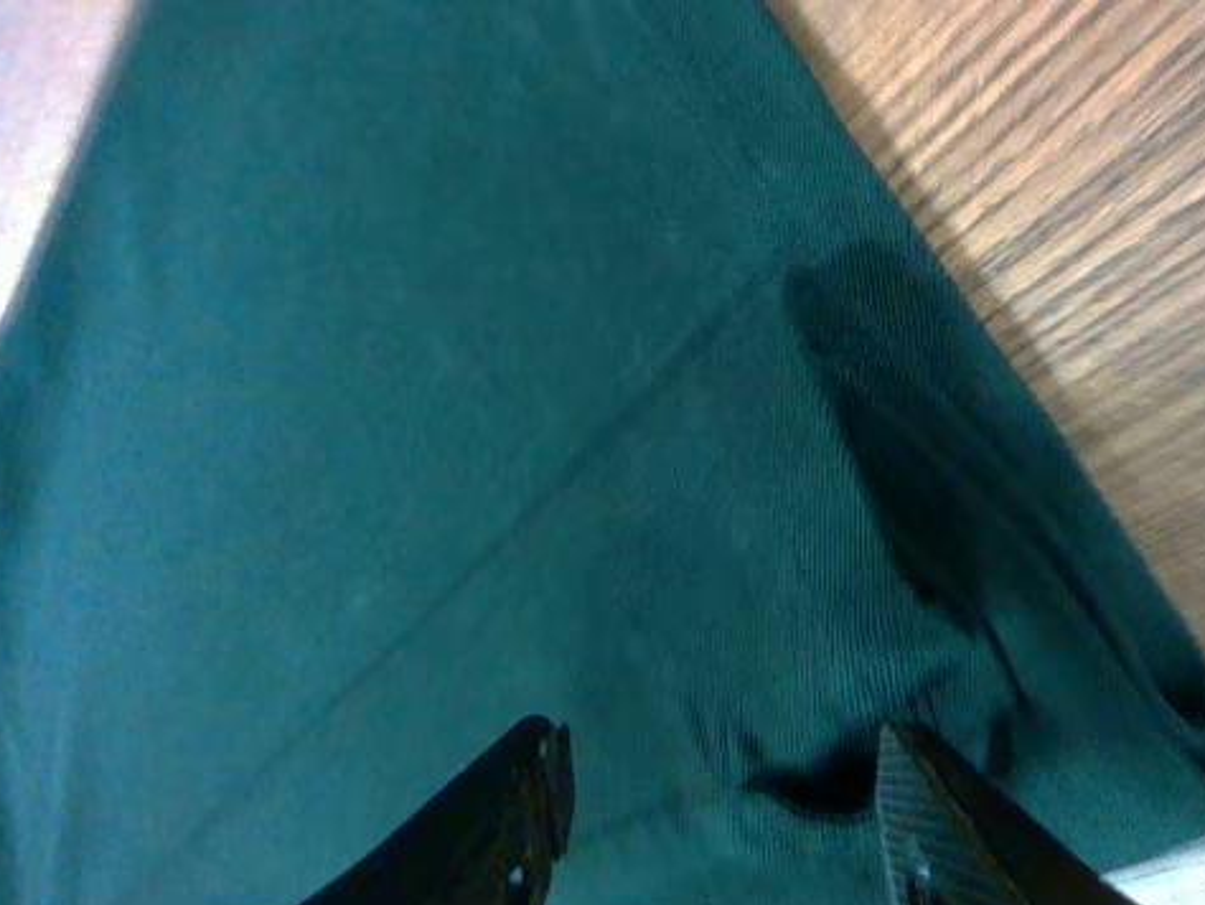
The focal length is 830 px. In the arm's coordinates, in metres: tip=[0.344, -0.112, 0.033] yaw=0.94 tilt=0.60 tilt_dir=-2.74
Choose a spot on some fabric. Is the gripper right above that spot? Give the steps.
Fabric: pixel (509, 418)
Going straight down, the gripper lands at: (869, 636)
Offset right in the picture ≈ -0.079 m
Offset up in the picture ≈ 0.032 m
Picture right, in the arm's axes = (cos(yaw), sin(yaw)) = (cos(0.94), sin(0.94)) = (0.590, 0.808)
Picture up, in the arm's axes = (-sin(yaw), cos(yaw)) = (-0.808, 0.590)
Move = offset right × picture right + offset up × picture up = -0.079 × (0.590, 0.808) + 0.032 × (-0.808, 0.590) = (-0.072, -0.045) m
New position = tip + move = (0.344, -0.112) + (-0.072, -0.045) = (0.272, -0.157) m
Distance to move = √((-0.072)² + (-0.045)²) = 0.085 m
Lined up (within 0.02 m)? 0.085 ≥ 0.02, so no
